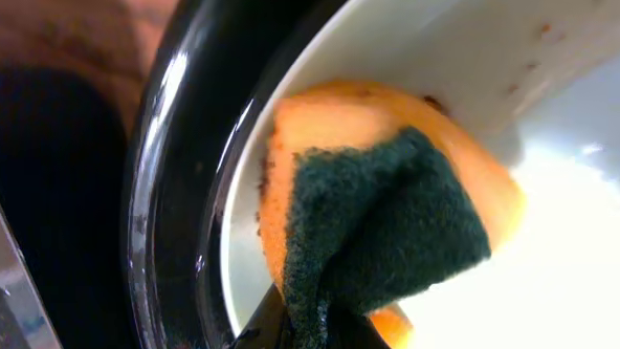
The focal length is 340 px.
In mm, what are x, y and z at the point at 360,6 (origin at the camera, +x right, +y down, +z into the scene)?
(10, -33, 67)

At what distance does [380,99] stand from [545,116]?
0.127 feet

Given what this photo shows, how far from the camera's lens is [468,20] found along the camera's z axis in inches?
2.74

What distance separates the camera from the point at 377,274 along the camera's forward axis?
75 millimetres

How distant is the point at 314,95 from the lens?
0.246ft

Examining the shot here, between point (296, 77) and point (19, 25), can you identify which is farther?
point (19, 25)

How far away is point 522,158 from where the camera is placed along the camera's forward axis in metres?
0.083

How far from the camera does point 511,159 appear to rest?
8.3 centimetres

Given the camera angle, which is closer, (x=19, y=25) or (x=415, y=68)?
(x=415, y=68)

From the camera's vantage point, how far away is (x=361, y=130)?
0.244 ft

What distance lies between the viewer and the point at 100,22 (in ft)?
0.306

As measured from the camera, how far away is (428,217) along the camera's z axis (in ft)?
0.248

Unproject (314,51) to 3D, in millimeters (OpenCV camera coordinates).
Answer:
(1, -26, 71)

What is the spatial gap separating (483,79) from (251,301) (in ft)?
0.283

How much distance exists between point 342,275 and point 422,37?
5.5 centimetres

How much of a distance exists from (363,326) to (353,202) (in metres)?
0.024

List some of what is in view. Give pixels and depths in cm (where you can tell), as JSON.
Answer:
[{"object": "sponge", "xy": [380, 222], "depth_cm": 7.6}, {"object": "pale plate", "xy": [558, 244]}]
